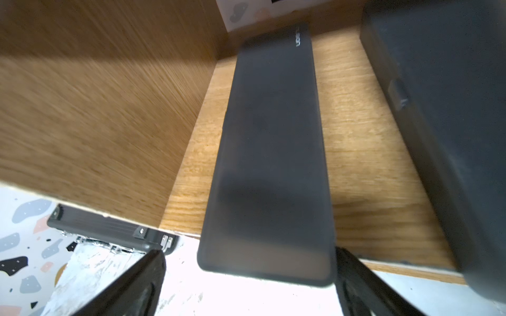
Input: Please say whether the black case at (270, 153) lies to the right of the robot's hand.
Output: Yes.
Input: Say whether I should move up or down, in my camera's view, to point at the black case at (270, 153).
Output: Up.
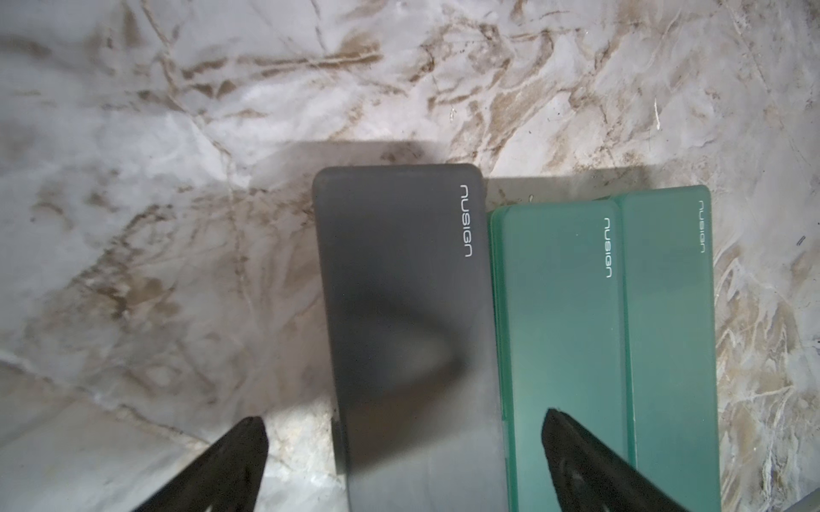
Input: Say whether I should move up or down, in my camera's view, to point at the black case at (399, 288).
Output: Up.
